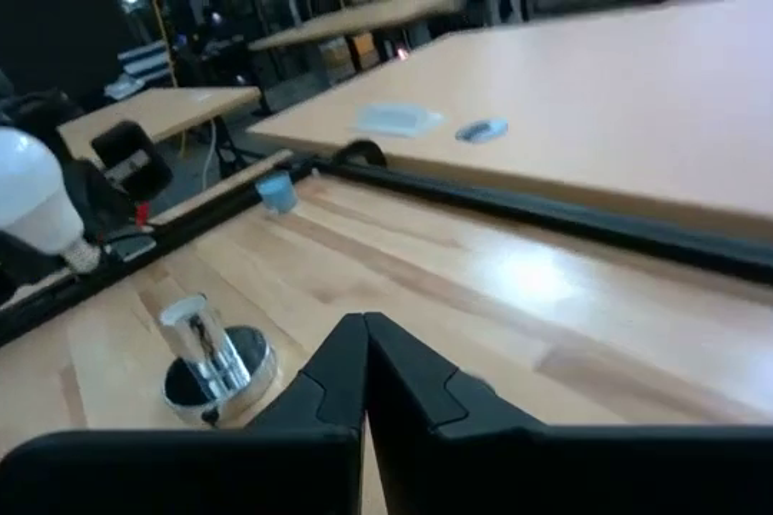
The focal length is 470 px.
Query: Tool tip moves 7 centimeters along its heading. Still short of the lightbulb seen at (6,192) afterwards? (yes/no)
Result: Yes.
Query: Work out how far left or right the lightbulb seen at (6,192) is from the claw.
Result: 19.6 centimeters left.
